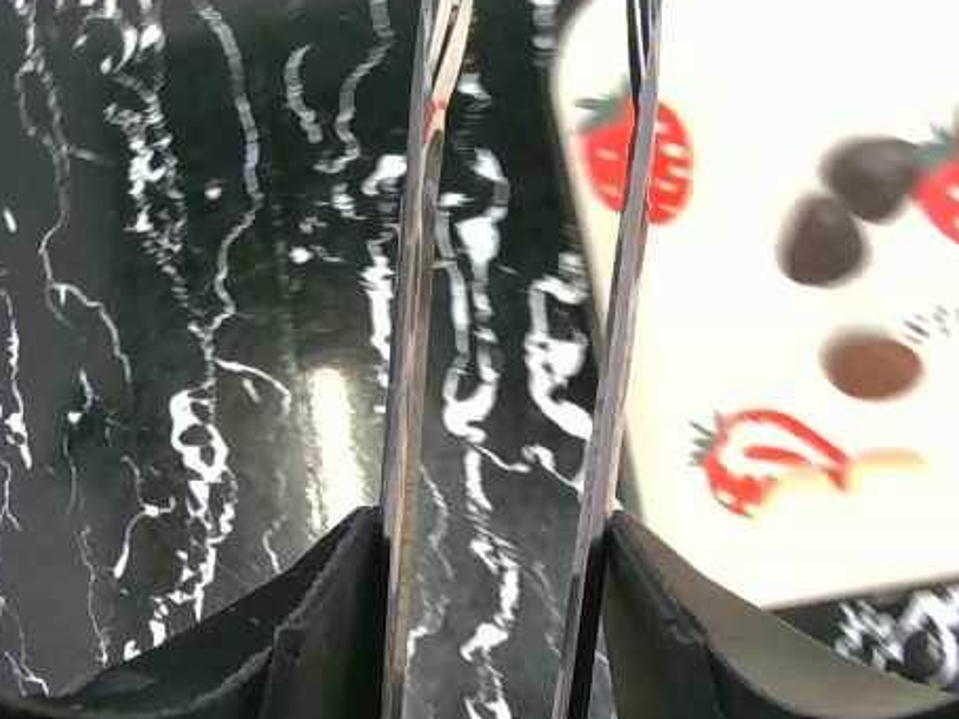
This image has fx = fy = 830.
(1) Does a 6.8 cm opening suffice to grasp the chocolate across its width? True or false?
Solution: True.
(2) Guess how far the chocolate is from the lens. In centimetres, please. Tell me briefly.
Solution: Depth: 32.9 cm.
